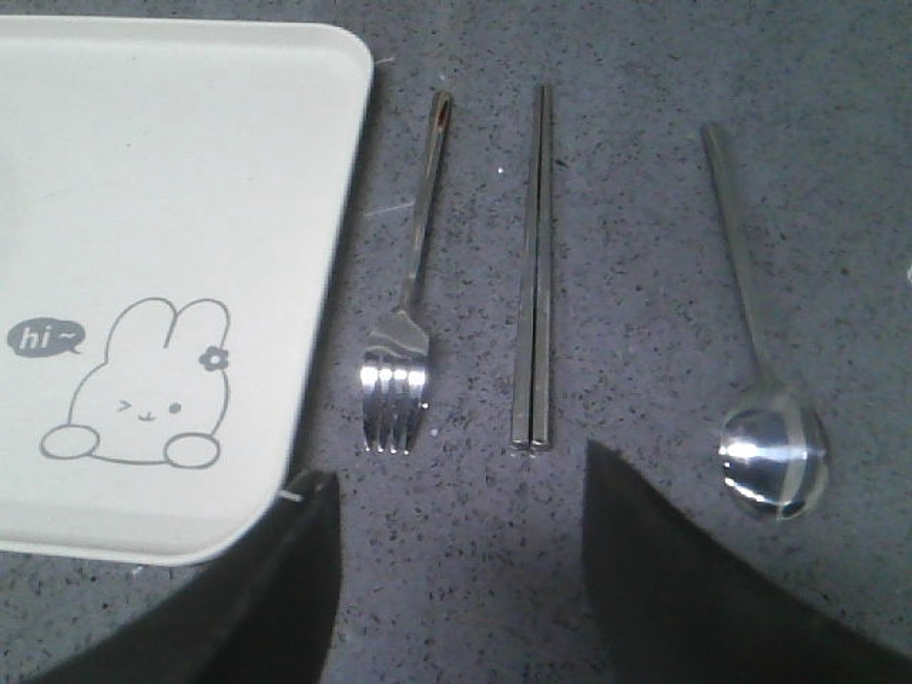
Suppose a calibration error shifted a marker from the spoon at column 774, row 459 to the fork at column 394, row 369. In which direction is the shift, left or right? -> Left.
Suppose the arm on whichever side of the frame is closer handles the spoon at column 774, row 459. Is that the left-side arm? -> No.
Panning which way, left or right, would carry the white plate at column 178, row 153 out of view before it ever reaches the centre? -> Right.
